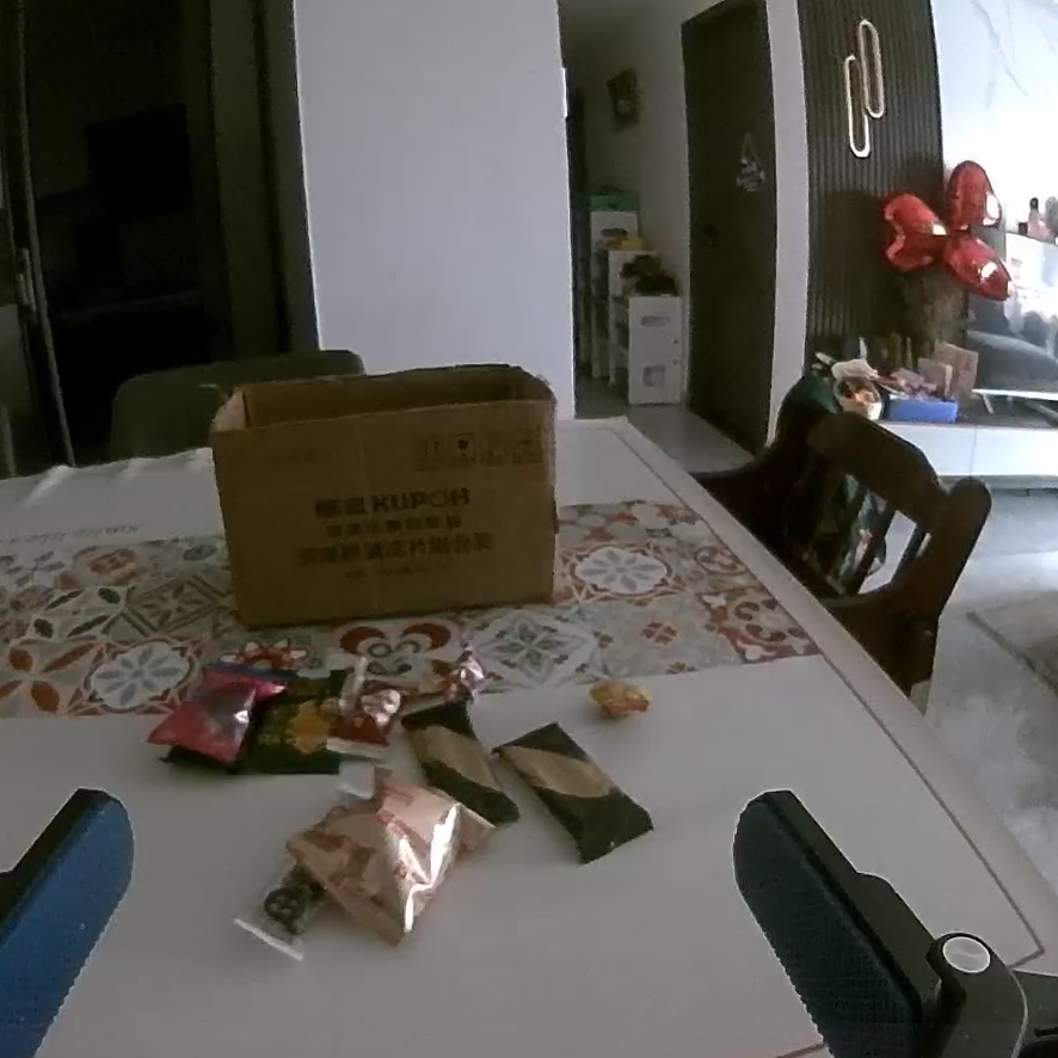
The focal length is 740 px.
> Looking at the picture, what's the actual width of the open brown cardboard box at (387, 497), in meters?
0.227 m.
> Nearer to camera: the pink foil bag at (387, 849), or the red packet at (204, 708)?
The pink foil bag.
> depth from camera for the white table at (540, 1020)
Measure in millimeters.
248 mm.
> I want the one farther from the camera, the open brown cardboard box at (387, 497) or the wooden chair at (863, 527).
The wooden chair.
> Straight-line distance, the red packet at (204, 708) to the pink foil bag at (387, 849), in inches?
6.1 in.
